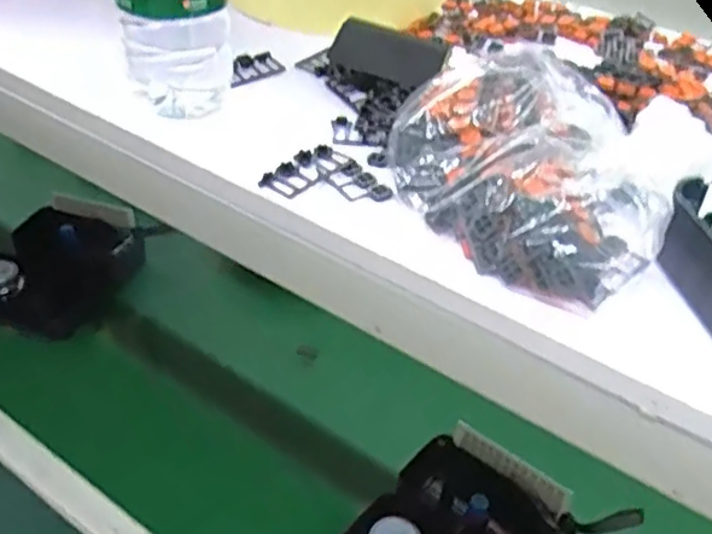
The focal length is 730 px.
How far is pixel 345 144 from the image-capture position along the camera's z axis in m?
0.42

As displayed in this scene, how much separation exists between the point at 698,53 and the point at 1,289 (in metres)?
0.88

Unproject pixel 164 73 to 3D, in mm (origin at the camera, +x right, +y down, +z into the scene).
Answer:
(-116, -118, 444)

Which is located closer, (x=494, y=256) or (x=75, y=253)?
(x=494, y=256)

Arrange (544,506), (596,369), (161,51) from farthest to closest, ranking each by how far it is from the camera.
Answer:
(544,506)
(161,51)
(596,369)

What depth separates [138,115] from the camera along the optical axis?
0.74 meters

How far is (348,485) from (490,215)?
562 millimetres

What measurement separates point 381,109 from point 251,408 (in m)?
0.56

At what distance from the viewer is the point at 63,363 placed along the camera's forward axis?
39.28 inches

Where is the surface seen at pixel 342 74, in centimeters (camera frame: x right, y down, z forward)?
(-0.9, -12.5, 47.3)

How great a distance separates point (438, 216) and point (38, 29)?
0.44 metres

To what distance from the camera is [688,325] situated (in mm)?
332

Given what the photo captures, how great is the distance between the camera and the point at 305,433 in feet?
2.86

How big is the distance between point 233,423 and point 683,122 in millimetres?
684

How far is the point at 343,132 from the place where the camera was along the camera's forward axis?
43.2cm

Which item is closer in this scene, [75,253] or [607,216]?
[607,216]

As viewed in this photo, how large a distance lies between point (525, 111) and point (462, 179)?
0.06 meters

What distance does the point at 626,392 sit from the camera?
0.30 m

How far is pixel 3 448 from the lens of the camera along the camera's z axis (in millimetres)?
834

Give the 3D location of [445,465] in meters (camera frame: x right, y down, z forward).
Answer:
(0.101, 0.223, 0.821)

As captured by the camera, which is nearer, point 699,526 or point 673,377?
point 673,377

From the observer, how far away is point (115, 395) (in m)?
0.98

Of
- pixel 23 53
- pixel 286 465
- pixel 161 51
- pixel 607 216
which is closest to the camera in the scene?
pixel 607 216
